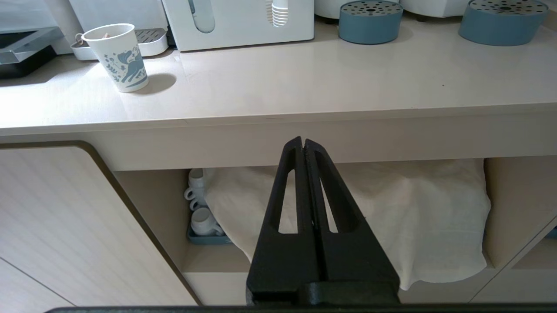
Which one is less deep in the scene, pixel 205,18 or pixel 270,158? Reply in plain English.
pixel 270,158

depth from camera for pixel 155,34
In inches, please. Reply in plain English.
Pixel 155,34 sits about 23.3 inches away.

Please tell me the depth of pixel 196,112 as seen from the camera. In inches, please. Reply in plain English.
16.2 inches.

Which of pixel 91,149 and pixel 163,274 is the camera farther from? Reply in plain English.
I think pixel 163,274.

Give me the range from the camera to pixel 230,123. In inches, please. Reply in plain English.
16.0 inches or so.

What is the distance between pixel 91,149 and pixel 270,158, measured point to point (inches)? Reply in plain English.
I get 11.2 inches.

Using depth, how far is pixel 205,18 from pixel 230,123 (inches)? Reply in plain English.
Around 10.3 inches.

